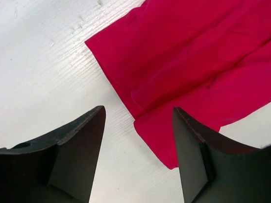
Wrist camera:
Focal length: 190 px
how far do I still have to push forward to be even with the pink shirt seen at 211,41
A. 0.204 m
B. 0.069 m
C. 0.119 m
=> C. 0.119 m
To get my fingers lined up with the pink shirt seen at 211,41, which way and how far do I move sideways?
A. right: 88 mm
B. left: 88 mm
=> A. right: 88 mm
